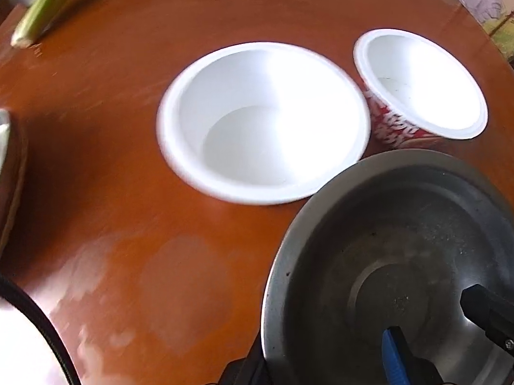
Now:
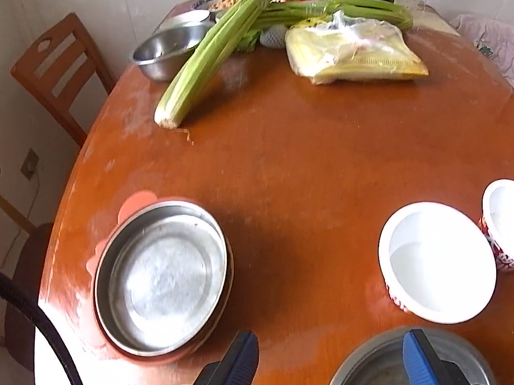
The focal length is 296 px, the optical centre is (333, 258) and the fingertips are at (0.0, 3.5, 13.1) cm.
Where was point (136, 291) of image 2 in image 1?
out of view
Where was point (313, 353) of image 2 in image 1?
[103, 267]
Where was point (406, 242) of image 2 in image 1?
[241, 106]
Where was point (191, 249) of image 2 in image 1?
out of view
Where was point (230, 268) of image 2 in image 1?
[17, 174]
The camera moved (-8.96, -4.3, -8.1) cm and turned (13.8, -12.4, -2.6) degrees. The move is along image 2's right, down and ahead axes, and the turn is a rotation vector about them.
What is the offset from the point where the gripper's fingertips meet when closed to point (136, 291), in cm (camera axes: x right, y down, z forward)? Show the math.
Match in image 1: out of view, so can't triangulate
Depth ≈ 22.5 cm
Right of the camera ≈ -17.9 cm
Down from the camera ≈ 3.0 cm
From the fingertips = (right, down, depth) − fingertips = (-17.9, 3.0, 22.5) − (0.0, 3.5, 13.1) = (-17.9, -0.5, 9.4) cm
Would the fingertips close on that exact spot? no
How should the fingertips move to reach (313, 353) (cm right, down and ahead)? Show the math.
Match in image 1: (103, 267)
Lens distortion: too large to triangulate
Depth ≈ 24.3 cm
Right of the camera ≈ -1.7 cm
Down from the camera ≈ 8.1 cm
From the fingertips = (right, down, depth) − fingertips = (-1.7, 8.1, 24.3) − (0.0, 3.5, 13.1) = (-1.7, 4.6, 11.2) cm
Would the fingertips close on that exact spot? no
